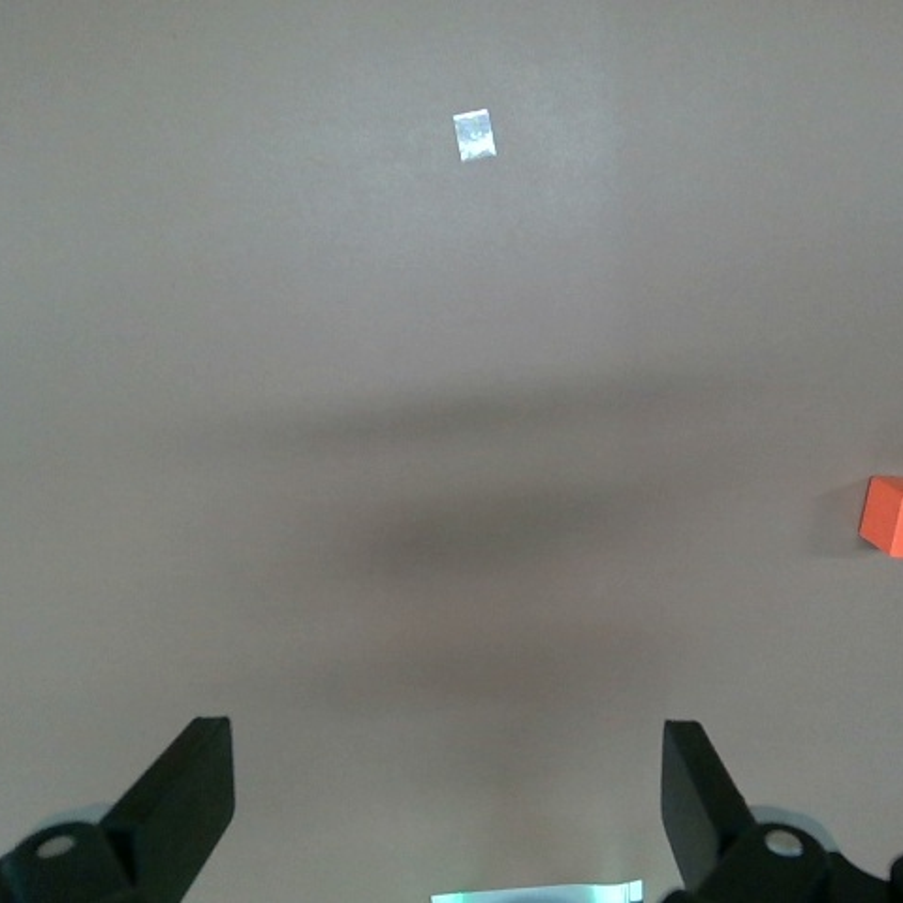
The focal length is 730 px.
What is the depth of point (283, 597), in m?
0.575
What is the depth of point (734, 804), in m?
0.117
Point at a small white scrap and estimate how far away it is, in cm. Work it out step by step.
Position in the image: (476, 140)
Opposite edges: (470, 111), (479, 159)
Size in the image = sqrt((479 - 470)^2 + (159 - 111)^2) = 49 px
True size: about 3.1 cm
Depth = focal length * true size / size in the image = 730 * 3.1 / 49 = 46.2 cm
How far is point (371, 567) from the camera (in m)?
0.570
